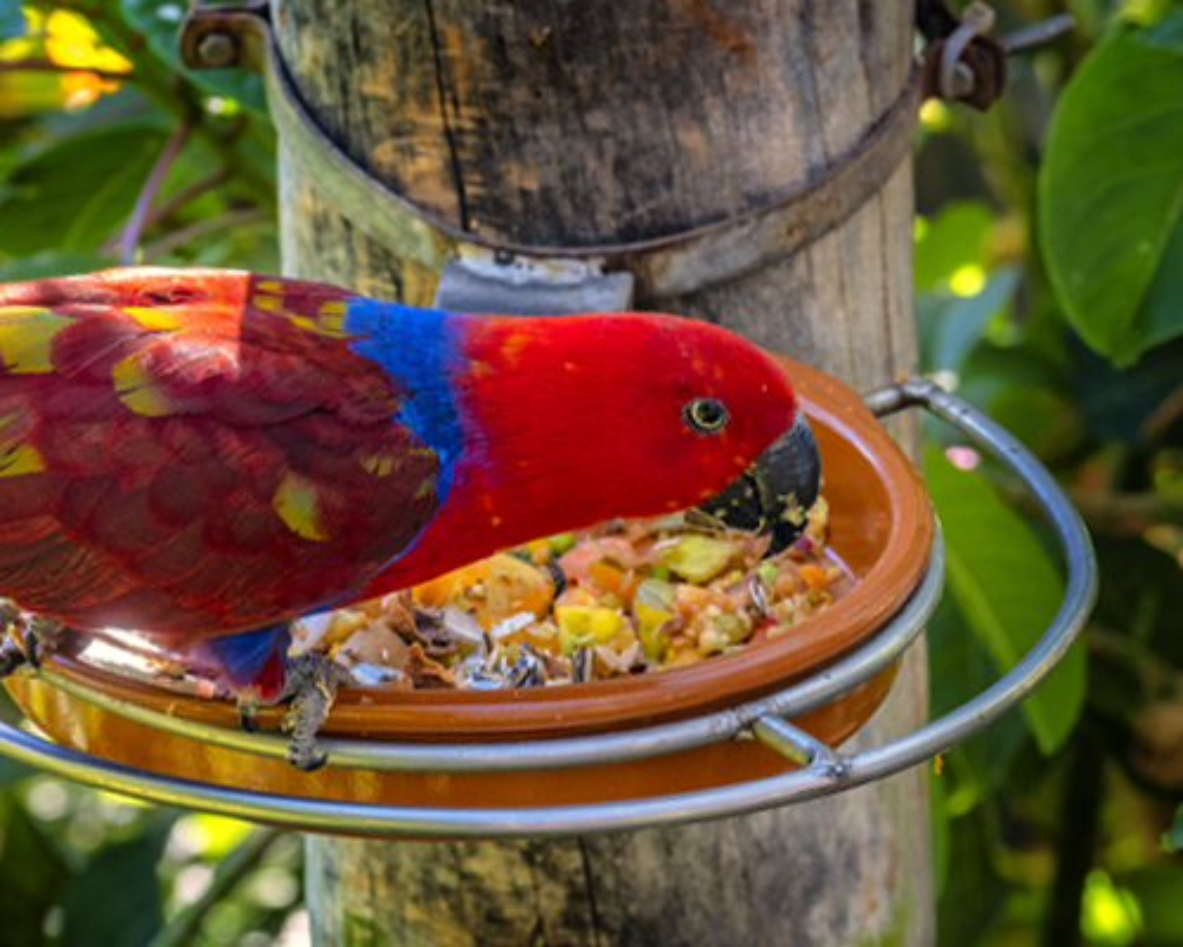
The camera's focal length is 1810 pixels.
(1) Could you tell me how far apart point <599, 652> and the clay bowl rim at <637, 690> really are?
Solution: Looks like 6.4 centimetres.
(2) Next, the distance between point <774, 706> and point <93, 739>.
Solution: About 14.5 centimetres, straight-line.
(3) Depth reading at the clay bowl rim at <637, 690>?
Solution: I'd estimate 36.1 centimetres.
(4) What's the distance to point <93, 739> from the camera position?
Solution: Its depth is about 38.4 centimetres.
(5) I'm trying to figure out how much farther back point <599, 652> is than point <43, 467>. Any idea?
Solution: Around 5.7 centimetres, I think.
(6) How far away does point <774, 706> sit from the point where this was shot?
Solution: It's 35.8 centimetres away.
